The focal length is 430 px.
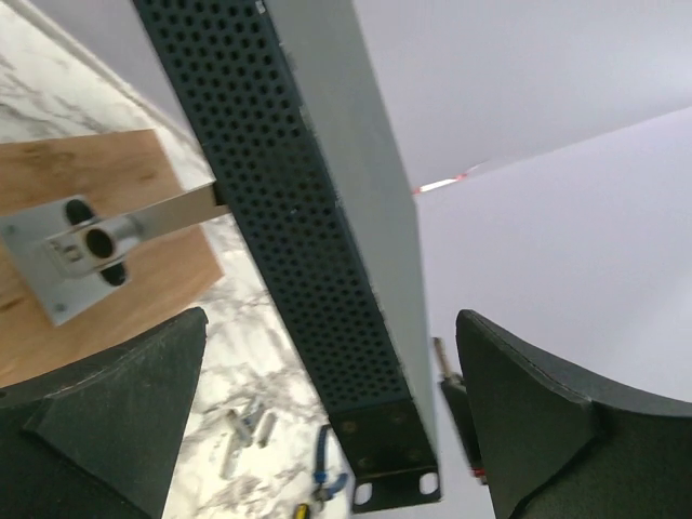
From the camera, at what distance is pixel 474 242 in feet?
3.01

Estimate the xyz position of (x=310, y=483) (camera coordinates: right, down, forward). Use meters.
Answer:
(-0.066, 0.371, 0.713)

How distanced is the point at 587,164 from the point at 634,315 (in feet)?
1.04

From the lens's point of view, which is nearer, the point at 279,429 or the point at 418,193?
the point at 279,429

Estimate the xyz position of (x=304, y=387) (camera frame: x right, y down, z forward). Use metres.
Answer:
(-0.084, 0.229, 0.788)

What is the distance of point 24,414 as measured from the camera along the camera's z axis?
66mm

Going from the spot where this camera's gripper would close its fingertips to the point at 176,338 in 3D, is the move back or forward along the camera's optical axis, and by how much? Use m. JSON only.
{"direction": "back", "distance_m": 0.026}

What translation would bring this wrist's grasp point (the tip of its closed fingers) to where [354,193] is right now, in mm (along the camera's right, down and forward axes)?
(9, -50, 33)

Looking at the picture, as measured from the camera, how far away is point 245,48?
0.448 feet

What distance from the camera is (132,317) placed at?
442 millimetres

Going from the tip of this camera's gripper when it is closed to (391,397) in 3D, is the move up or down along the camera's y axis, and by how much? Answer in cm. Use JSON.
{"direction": "down", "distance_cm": 4.0}

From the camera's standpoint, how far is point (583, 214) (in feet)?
2.77

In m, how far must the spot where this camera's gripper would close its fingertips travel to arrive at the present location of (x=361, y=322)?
0.03

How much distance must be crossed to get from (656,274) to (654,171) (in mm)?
207

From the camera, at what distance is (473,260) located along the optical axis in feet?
2.97

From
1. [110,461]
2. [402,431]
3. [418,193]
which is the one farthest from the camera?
[418,193]

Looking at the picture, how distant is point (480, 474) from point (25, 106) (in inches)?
21.84

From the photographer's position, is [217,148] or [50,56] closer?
[217,148]

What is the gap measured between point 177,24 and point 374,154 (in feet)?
0.54

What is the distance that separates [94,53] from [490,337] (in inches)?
23.37

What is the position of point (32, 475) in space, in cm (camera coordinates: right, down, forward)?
(-5.1, 3.4, 6.8)

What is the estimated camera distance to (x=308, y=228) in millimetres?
160

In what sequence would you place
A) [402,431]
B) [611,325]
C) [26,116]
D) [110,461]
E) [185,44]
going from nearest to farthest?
[110,461], [185,44], [402,431], [26,116], [611,325]

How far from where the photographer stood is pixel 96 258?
36.9 cm

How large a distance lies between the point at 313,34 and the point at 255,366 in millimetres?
549

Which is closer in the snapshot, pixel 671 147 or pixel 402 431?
pixel 402 431

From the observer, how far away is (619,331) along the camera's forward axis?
2.502 ft
